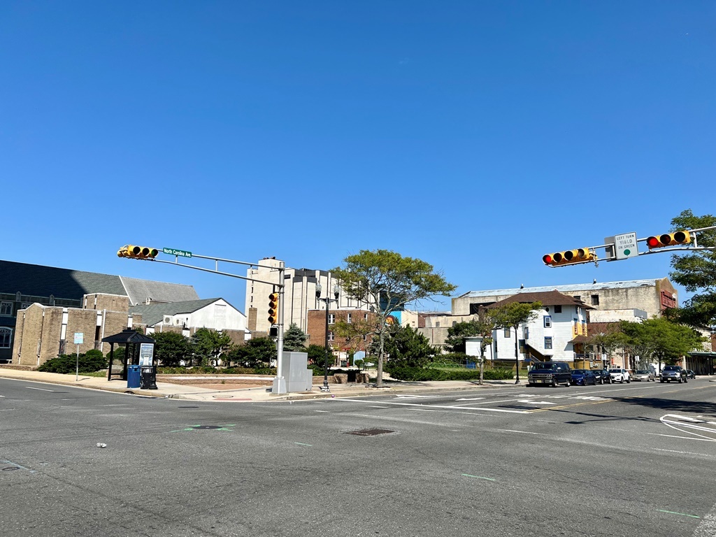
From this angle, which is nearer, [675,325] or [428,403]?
[428,403]

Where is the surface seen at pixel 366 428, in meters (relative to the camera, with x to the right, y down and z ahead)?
(0.22, 4.33, 14.47)

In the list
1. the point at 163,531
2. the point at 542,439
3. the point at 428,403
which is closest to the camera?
the point at 163,531

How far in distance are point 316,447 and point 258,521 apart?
17.0ft

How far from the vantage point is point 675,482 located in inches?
337

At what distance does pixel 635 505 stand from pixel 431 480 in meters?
2.82

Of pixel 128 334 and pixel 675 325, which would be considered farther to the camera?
pixel 675 325

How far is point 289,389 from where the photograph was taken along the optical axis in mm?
28297

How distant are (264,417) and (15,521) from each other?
11.3 m

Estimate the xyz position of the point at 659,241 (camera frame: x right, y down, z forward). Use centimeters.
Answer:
(912, -82, 1616)

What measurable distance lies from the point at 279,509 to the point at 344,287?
30018 millimetres

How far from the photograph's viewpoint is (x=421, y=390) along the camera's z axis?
113ft

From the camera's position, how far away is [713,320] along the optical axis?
27.1 m

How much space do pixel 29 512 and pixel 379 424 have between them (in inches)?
406

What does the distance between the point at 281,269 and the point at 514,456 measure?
18.9 m

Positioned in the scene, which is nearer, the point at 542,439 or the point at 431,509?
the point at 431,509

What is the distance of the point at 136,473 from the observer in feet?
27.1

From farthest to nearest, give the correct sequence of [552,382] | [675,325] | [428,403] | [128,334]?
[675,325], [552,382], [128,334], [428,403]

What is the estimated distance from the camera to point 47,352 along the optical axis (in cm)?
5166

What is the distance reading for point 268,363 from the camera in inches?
1750

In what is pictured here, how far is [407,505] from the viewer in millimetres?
6785

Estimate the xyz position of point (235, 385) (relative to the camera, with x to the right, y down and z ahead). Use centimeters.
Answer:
(-760, 729, 3322)

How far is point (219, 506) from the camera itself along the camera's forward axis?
21.4ft
